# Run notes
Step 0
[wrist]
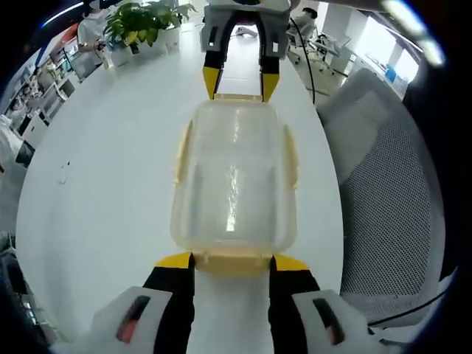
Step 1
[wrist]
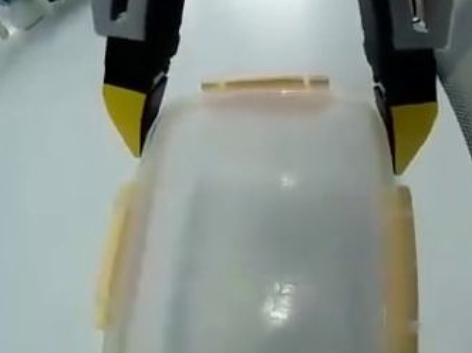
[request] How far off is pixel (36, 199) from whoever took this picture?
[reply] About 245mm.
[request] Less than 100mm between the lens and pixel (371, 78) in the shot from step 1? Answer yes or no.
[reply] No.
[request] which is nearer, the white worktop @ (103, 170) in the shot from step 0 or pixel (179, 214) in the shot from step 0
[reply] Pixel (179, 214) in the shot from step 0.
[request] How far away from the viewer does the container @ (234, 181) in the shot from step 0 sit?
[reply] About 205mm.
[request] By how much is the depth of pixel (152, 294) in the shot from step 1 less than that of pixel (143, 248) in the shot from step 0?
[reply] 27mm.
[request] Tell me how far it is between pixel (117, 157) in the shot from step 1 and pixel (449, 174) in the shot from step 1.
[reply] About 259mm.
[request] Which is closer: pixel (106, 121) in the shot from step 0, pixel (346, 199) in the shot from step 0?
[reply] Pixel (346, 199) in the shot from step 0.
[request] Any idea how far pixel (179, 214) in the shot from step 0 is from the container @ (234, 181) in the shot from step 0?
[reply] About 84mm.
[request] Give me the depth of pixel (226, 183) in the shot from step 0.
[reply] About 203mm.
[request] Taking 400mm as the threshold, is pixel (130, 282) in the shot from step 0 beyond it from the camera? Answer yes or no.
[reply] No.
